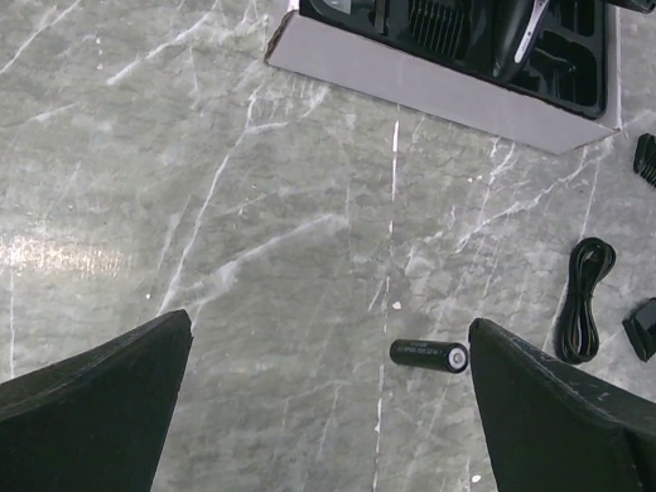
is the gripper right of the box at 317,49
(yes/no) Yes
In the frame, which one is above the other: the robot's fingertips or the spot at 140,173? The spot at 140,173
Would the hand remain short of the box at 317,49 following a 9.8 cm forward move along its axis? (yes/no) Yes
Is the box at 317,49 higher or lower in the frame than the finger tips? Higher
